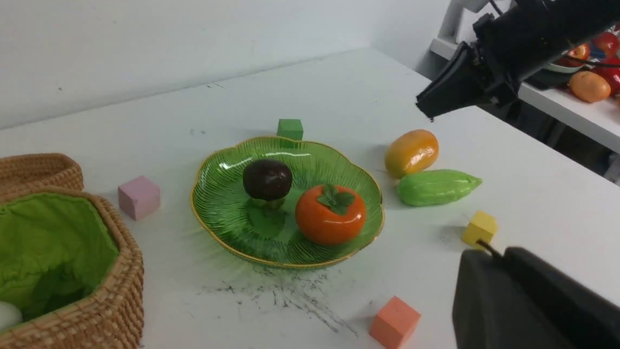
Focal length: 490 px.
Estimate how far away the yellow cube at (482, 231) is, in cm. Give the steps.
Real size ≈ 3.4 cm
Endpoints: (469, 224), (492, 237)
Size in the image = √((492 - 469)² + (237 - 224)²) = 26 px
Distance from the camera = focal length × real size / size in the image = 490 × 3.4 / 26 = 64.1 cm
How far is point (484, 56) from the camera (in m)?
0.45
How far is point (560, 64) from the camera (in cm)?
122.7
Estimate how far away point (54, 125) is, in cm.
73.1
